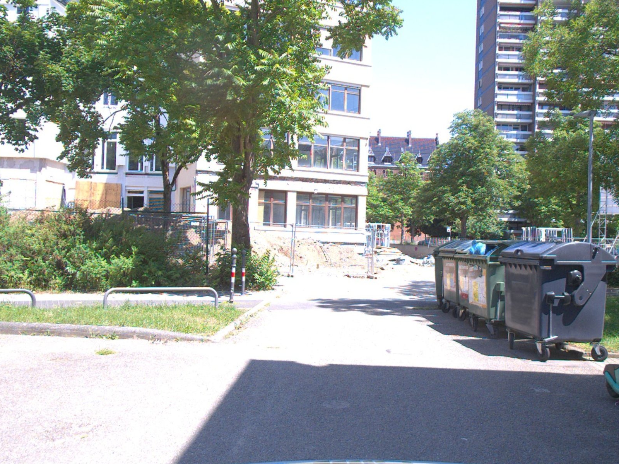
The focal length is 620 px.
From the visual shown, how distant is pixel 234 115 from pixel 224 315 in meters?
4.82

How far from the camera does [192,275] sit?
53.9ft

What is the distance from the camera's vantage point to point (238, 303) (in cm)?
1390

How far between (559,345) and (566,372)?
319 mm

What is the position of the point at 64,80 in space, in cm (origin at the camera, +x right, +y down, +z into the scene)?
(-587, -346, 1514)

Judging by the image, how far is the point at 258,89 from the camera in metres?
14.8

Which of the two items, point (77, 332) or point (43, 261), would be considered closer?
point (77, 332)

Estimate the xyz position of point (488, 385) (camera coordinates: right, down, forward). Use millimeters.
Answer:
(1911, 1565, 6640)

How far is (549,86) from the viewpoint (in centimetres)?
1681

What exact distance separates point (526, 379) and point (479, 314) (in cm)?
297

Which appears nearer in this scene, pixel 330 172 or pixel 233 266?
pixel 233 266

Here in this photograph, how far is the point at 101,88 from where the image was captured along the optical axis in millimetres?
15802

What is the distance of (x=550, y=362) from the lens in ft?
25.0

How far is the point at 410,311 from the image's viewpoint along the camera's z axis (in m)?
13.7

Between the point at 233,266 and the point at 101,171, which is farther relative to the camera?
the point at 101,171

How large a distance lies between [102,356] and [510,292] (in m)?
5.44

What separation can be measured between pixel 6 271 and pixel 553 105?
47.2 feet

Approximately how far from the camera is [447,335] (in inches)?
403

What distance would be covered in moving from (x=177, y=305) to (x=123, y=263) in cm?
219

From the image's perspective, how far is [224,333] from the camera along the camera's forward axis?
936 centimetres

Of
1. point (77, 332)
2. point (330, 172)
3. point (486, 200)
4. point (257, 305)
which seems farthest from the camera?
point (486, 200)

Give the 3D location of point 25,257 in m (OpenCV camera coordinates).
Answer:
(-6.44, 0.56, 14.39)

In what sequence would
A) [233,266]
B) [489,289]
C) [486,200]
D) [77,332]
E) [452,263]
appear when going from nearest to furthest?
[77,332]
[489,289]
[452,263]
[233,266]
[486,200]
